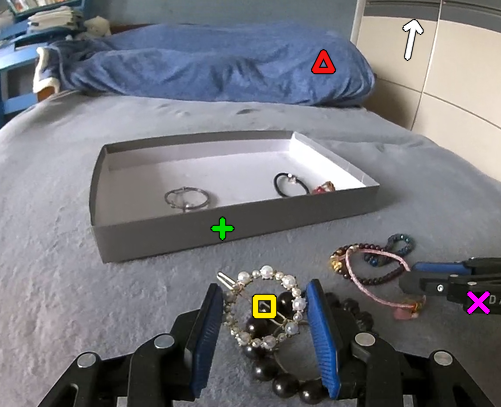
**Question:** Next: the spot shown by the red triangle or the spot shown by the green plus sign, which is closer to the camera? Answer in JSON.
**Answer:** {"value": "spot shown by the green plus sign"}

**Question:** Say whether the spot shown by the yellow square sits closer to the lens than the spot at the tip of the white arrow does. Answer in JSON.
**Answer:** {"value": true}

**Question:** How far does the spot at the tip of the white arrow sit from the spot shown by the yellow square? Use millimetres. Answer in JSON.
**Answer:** {"value_mm": 1904}

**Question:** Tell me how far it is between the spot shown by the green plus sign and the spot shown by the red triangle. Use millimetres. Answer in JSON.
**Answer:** {"value_mm": 1014}

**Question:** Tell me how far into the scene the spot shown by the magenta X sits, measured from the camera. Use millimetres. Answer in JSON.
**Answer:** {"value_mm": 112}

